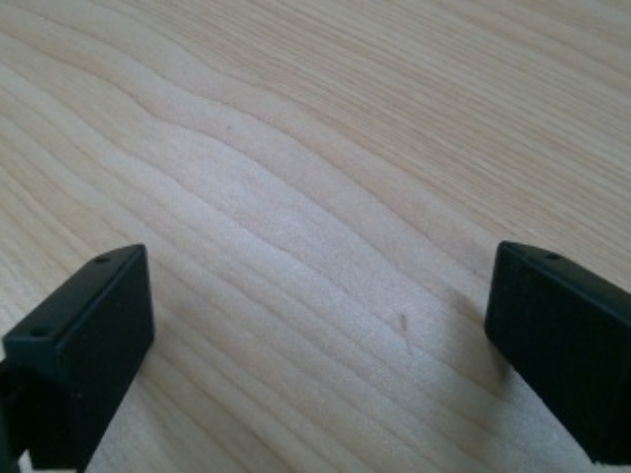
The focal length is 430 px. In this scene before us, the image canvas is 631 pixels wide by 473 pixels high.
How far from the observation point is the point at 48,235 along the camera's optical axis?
10.9 cm

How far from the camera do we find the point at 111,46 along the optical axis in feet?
0.476

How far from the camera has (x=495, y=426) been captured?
96mm

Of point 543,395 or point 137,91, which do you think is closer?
point 543,395

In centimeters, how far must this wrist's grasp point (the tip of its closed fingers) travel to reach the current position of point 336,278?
0.8

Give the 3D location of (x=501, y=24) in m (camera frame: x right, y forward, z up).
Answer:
(0.069, 0.164, 0.079)

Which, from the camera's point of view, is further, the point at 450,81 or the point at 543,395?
the point at 450,81

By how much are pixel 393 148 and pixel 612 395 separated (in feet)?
0.280

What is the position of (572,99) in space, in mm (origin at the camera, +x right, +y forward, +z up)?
(84, 147, 45)

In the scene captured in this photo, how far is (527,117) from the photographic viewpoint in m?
0.141

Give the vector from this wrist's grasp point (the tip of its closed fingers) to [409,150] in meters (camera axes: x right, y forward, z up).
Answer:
(0.028, 0.019, 0.032)

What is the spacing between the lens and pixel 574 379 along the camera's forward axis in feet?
0.232

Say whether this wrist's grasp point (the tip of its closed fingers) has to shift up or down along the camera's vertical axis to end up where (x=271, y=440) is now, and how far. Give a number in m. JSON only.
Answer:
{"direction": "down", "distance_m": 0.037}

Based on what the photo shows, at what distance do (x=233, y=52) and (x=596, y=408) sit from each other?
0.140m

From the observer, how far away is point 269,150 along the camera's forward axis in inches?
5.02

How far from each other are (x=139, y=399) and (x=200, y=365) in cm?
1.5

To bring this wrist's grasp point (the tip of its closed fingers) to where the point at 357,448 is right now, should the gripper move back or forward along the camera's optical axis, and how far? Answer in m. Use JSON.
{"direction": "back", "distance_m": 0.021}

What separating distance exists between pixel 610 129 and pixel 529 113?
2.5 centimetres

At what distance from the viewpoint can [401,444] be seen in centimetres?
9.2

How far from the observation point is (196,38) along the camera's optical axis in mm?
150

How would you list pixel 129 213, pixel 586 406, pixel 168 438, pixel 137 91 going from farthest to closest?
pixel 137 91
pixel 129 213
pixel 168 438
pixel 586 406

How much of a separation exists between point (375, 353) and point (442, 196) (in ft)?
0.164

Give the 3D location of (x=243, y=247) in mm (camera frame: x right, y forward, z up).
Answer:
(-19, 112, -3)

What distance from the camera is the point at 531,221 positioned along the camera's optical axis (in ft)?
0.401

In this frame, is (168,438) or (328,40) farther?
(328,40)

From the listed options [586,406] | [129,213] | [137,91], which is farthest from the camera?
[137,91]

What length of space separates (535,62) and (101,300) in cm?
15.8
